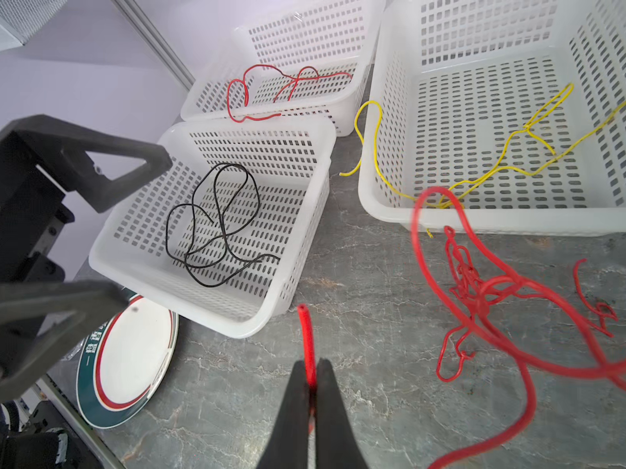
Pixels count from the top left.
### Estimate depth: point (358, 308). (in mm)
Close to 325 millimeters.

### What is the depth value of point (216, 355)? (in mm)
Roughly 370 millimeters.

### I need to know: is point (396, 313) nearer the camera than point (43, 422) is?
Yes

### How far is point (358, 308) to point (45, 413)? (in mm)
That's roughly 528 millimeters.

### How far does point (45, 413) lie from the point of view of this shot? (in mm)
I'd estimate 425 millimeters.

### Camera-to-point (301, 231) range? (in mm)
It's about 276 millimeters away.

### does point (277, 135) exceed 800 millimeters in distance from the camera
No

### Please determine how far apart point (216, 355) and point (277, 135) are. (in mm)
Roughly 306 millimeters.

